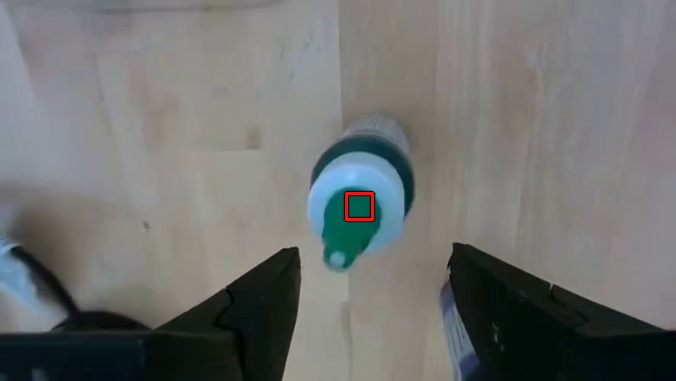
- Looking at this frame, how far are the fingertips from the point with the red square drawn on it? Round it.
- 2 centimetres
